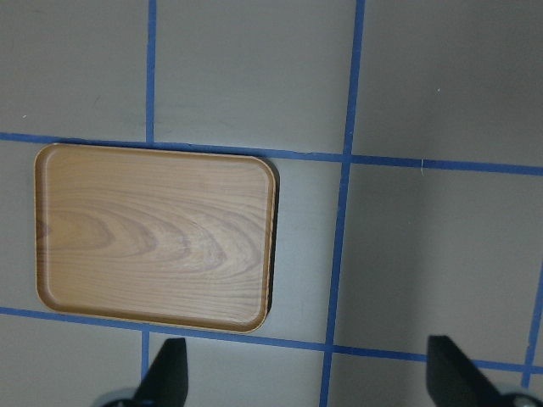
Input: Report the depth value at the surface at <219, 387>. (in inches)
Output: The surface at <219, 387> is at a depth of 20.6 inches.
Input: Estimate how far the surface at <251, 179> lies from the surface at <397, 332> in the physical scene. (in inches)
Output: Measured in 3D, the distance from the surface at <397, 332> to the surface at <251, 179> is 10.4 inches.
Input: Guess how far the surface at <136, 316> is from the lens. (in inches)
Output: The distance between the camera and the surface at <136, 316> comes out to 20.5 inches.
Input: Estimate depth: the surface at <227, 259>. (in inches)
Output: Measured from the camera, the surface at <227, 259> is 19.5 inches away.
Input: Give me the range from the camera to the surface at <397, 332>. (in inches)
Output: The estimated depth of the surface at <397, 332> from the camera is 19.2 inches.
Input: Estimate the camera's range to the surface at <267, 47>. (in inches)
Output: The distance from the camera to the surface at <267, 47> is 18.1 inches.
